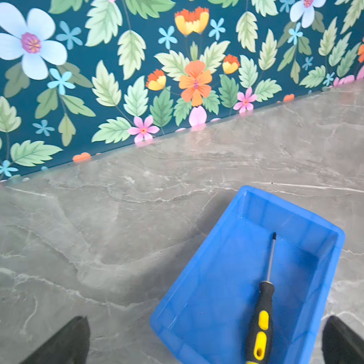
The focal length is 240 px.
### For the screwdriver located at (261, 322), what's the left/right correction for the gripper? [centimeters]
5.7 cm right

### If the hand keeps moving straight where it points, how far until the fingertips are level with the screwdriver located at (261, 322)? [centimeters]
Approximately 10.2 cm

